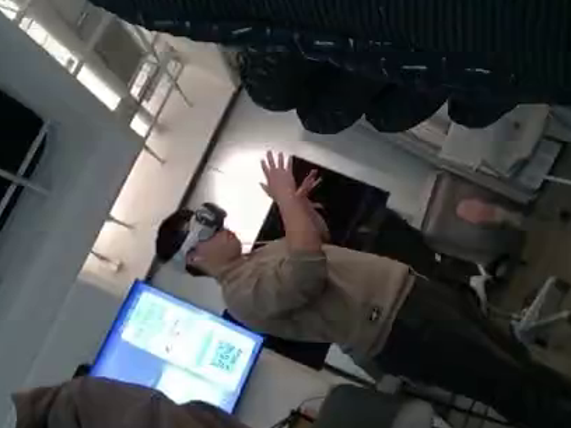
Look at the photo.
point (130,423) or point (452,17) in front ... point (452,17)
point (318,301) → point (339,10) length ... 1392 mm
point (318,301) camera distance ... 1441 mm
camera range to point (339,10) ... 74 mm
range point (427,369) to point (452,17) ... 1467 mm
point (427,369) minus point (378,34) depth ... 1358 mm
